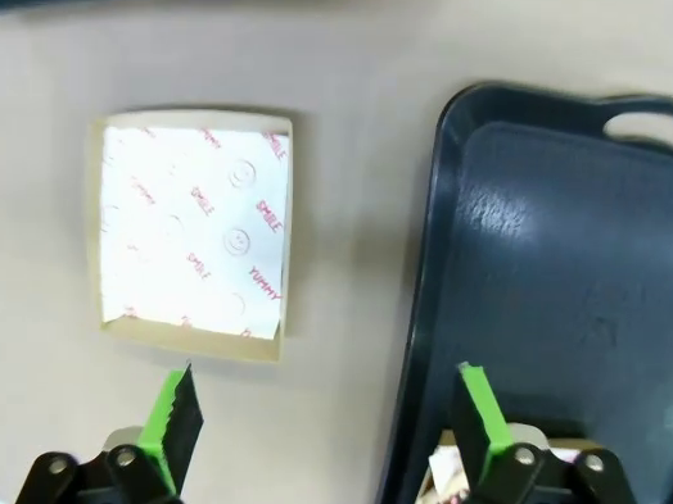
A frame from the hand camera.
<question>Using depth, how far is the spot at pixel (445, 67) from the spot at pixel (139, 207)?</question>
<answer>21.2 centimeters.</answer>
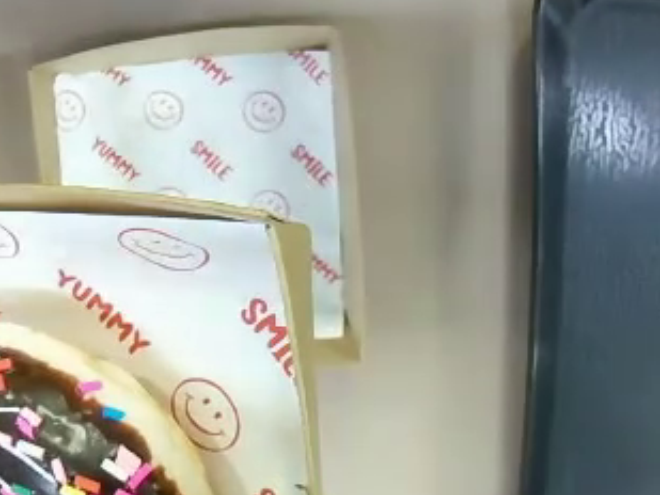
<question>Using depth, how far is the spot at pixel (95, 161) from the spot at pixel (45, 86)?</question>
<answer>4.3 centimeters.</answer>
